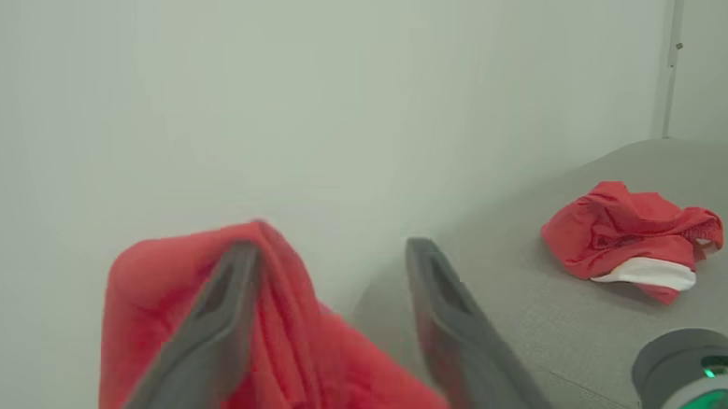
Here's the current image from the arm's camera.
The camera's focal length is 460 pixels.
Pixel 521,73 closer than pixel 515,226? Answer: No
Distance from camera to pixel 121,197: does it exceed 100 cm? Answer: No
does pixel 8,163 sit further than 90 cm away from the lens Answer: No
From this vantage point, how far off is pixel 485,23? (Unit: centimeters) Answer: 94.6
I'd like the distance from the camera to pixel 36,363. (Unit: centimeters) Answer: 52.1
